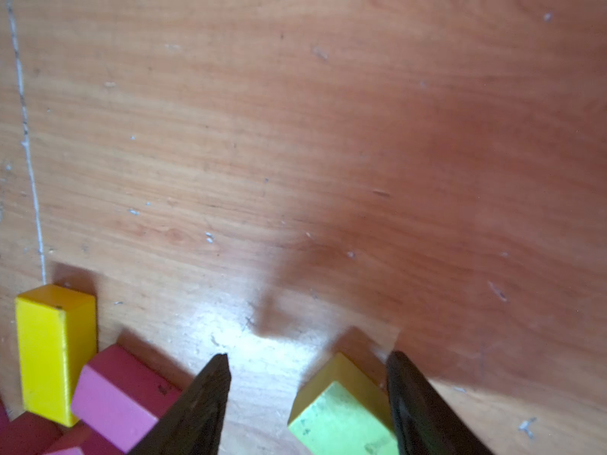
The green block at column 341, row 418 has a depth from the camera of 9.1 cm.
Of the surface at column 27, row 388 and the surface at column 402, row 220, the one with the larger depth is the surface at column 27, row 388.
The picture puts the surface at column 250, row 358 at a depth of 11.4 cm.
Measured from the camera, the surface at column 68, row 124 is 11.7 cm away.
